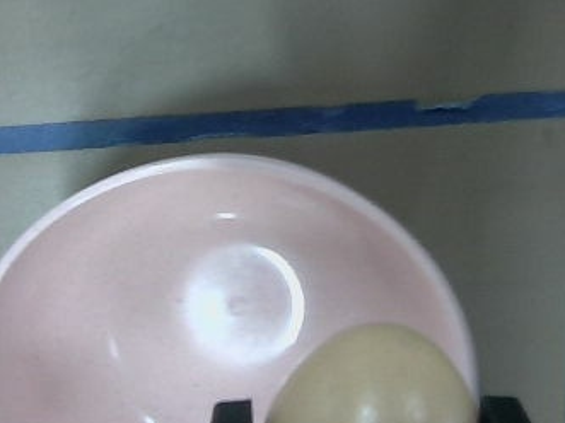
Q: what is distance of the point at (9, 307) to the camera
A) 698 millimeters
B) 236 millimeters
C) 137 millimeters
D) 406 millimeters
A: B) 236 millimeters
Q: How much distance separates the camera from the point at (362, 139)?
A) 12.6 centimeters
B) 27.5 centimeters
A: B) 27.5 centimeters
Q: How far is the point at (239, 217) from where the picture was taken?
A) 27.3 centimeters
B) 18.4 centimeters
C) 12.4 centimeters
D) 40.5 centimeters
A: A) 27.3 centimeters
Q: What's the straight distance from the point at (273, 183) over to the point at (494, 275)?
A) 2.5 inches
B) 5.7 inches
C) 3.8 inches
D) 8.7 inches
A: C) 3.8 inches
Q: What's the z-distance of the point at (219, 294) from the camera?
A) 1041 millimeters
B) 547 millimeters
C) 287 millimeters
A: C) 287 millimeters
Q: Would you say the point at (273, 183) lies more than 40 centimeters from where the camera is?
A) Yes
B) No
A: B) No
